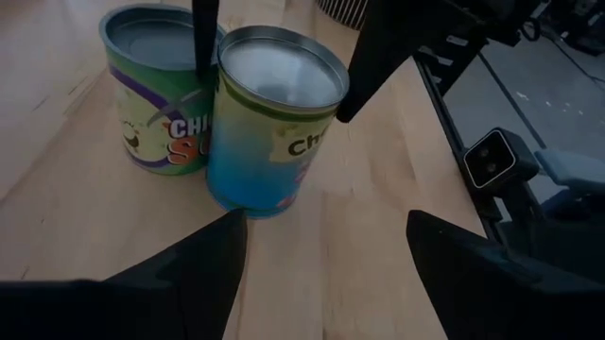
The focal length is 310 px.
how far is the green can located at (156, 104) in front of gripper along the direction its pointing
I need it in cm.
about 6.8 centimeters
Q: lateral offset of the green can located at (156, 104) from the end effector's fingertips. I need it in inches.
left by 3.5 inches
